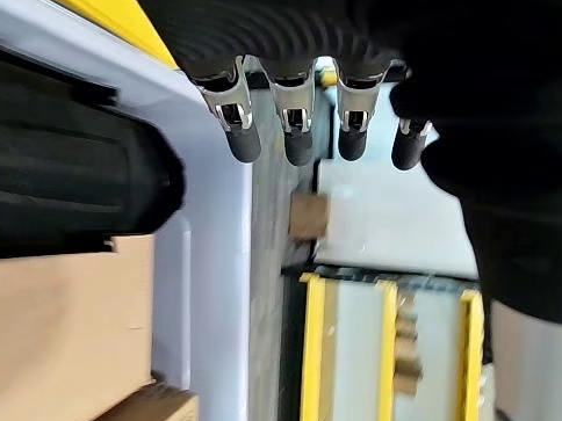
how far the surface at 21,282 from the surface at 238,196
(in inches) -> about 8.0 in
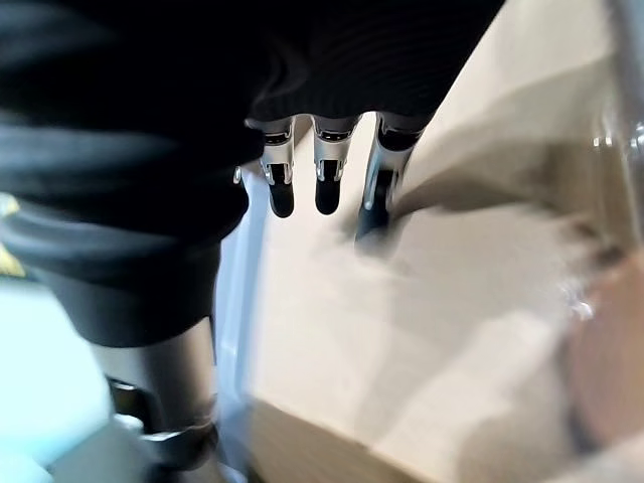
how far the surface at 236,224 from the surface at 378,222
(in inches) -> about 4.5 in
